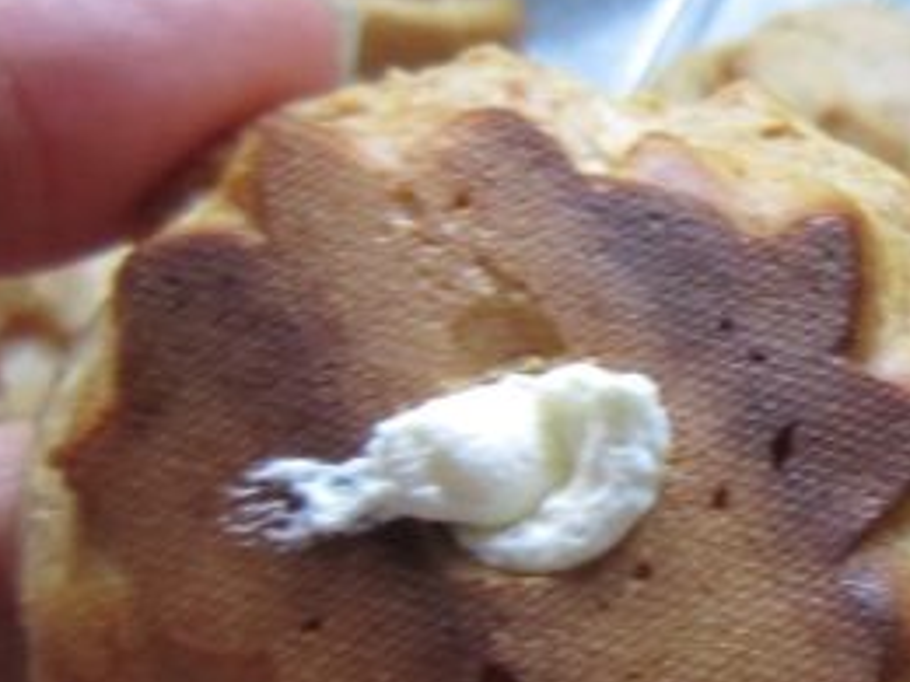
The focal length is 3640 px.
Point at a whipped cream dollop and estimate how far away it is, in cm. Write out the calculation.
Position in the image: (488, 470)
Edges: (232, 512), (670, 445)
Size in the image = sqrt((670 - 232)^2 + (512 - 445)^2) = 443 px
Real size: about 2.1 cm
Distance from the camera = focal length * real size / size in the image = 3640 * 2.1 / 443 = 17.3 cm
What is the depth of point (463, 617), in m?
0.171
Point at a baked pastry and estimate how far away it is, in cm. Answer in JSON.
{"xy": [593, 491], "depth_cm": 17.1}
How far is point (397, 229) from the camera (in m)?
0.177
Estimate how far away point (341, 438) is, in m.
0.173
